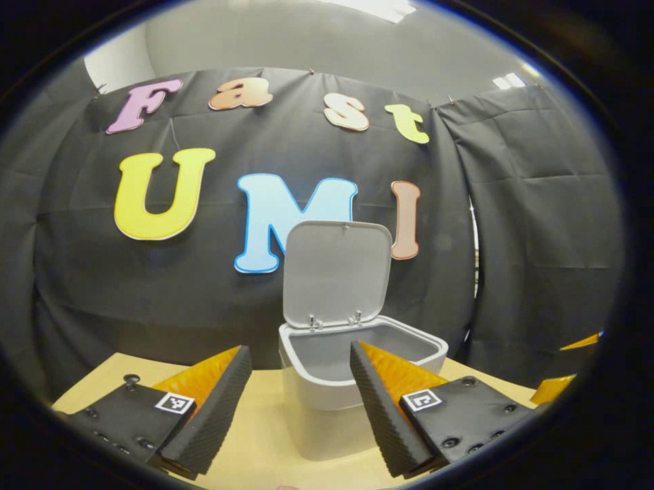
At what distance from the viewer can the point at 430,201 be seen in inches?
34.53

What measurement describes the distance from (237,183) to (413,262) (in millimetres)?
714

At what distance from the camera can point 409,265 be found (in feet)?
2.664

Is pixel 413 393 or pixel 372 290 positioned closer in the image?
pixel 413 393

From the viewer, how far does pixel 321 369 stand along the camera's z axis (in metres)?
0.387

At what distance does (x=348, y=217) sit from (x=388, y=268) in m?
0.319

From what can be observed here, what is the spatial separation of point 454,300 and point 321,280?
0.823m

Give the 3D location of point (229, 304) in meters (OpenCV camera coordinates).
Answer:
(-0.282, 0.201, 0.573)

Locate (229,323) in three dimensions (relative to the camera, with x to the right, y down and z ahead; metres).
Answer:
(-0.290, 0.273, 0.571)

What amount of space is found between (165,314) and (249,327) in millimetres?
276

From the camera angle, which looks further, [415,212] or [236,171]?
[415,212]

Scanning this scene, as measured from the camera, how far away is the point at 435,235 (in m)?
0.875

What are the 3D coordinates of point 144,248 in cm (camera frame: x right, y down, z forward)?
(-54.0, 0.8, 48.4)

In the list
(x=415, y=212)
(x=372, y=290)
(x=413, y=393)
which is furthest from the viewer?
(x=415, y=212)

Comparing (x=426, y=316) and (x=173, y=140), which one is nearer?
(x=173, y=140)

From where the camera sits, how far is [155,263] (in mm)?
498

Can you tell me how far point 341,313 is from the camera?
1.332 feet

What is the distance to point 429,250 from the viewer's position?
0.856 meters

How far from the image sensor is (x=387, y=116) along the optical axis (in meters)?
0.850

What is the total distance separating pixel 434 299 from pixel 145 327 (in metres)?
1.115

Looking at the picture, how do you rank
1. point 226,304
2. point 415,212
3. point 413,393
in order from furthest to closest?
point 415,212 > point 226,304 > point 413,393

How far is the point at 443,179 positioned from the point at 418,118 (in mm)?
421

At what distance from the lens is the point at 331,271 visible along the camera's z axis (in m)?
0.397
